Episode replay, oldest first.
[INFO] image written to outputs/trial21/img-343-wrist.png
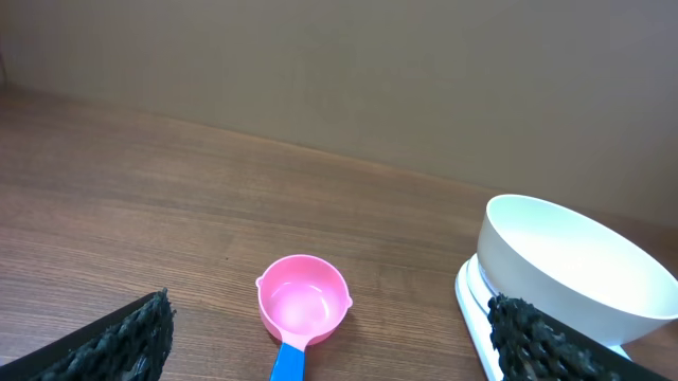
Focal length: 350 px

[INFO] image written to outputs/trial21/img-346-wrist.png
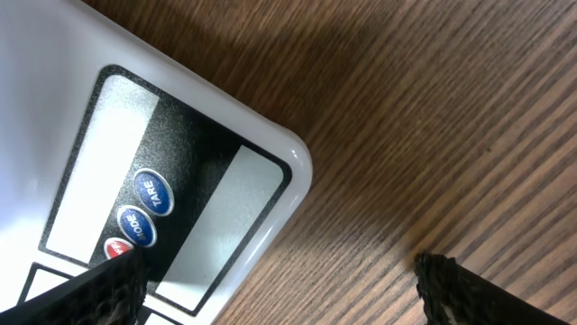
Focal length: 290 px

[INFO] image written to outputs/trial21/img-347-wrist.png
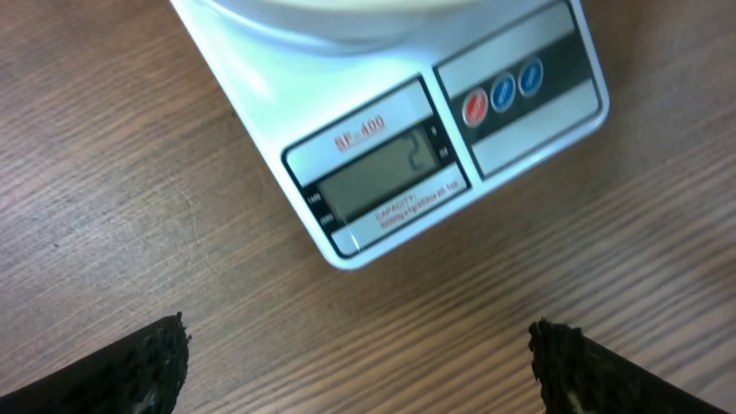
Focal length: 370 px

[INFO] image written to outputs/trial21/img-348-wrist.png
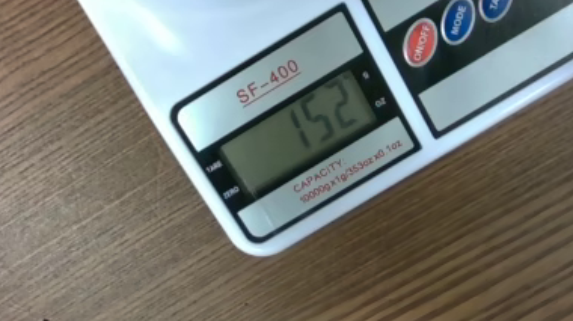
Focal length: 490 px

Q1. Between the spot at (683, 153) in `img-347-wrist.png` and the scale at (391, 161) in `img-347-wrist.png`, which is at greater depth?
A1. The spot at (683, 153) in `img-347-wrist.png`.

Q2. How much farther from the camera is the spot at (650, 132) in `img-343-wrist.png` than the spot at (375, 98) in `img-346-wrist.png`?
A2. 517 mm.

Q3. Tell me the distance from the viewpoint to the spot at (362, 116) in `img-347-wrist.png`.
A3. 154 mm.

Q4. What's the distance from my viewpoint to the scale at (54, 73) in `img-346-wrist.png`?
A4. 73 mm.

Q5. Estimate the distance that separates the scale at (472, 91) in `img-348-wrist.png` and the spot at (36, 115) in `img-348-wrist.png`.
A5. 158 mm.

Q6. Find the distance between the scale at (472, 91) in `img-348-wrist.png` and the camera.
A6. 166 mm.

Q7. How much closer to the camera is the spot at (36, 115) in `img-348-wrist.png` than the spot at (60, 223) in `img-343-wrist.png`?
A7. 140 mm.

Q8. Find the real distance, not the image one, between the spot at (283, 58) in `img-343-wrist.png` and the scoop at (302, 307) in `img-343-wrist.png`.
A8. 409 mm.

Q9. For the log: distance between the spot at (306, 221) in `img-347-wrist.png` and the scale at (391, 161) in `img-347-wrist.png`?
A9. 44 mm.

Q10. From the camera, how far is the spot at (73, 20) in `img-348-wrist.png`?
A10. 183 mm.

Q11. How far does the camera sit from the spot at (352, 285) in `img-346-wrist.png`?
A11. 106 mm.

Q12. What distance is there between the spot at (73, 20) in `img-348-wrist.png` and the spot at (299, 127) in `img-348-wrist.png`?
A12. 94 mm.

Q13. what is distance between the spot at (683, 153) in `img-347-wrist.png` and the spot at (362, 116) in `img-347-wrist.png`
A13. 177 mm.

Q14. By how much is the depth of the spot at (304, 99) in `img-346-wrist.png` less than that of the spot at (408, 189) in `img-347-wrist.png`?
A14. 75 mm.

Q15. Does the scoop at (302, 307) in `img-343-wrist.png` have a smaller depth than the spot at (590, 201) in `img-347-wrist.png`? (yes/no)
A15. No.

